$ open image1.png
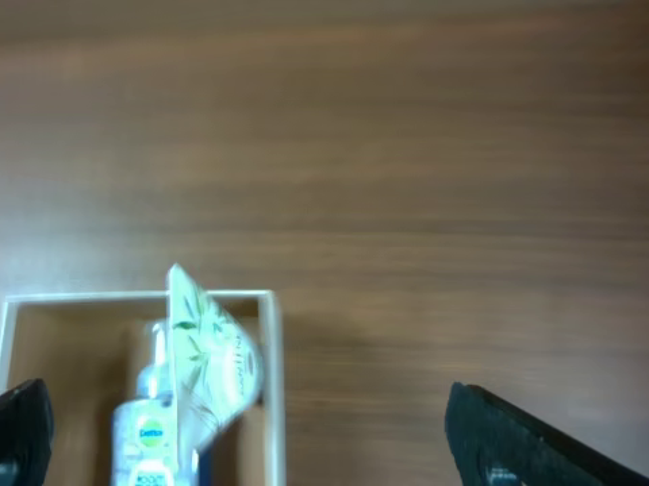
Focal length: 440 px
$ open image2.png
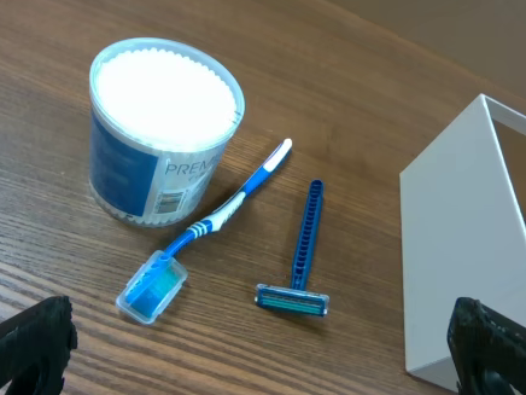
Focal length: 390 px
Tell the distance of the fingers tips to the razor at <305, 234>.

approx 18.4 cm

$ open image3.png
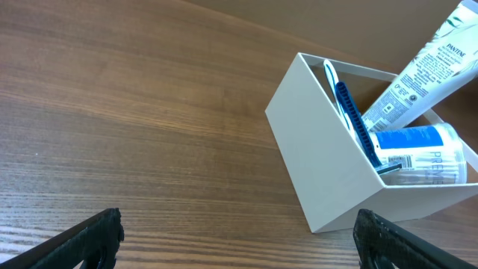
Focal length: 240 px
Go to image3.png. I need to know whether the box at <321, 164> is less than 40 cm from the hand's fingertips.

yes

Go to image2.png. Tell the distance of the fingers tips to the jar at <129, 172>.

About 13.1 cm from the jar at <129, 172>.

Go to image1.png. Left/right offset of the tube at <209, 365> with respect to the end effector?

2.6 cm to the left or so.

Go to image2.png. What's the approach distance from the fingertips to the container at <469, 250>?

Approx. 12.6 cm.

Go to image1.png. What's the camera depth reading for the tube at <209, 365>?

Estimated at 21.3 cm.

